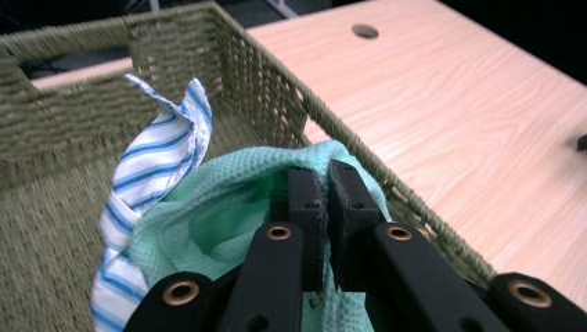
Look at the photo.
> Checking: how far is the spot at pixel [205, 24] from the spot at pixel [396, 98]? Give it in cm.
27.0 centimetres.
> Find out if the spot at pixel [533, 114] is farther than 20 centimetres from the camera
Yep.
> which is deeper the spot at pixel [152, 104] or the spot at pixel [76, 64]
The spot at pixel [76, 64].
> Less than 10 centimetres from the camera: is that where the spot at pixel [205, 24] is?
Nope.
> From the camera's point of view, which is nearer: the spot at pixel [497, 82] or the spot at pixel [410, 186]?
The spot at pixel [410, 186].
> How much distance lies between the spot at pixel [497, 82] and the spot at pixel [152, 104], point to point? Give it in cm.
51.5 centimetres.
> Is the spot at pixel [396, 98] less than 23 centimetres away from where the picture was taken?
Nope.
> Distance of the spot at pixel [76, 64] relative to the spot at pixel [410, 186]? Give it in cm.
163.3 centimetres.
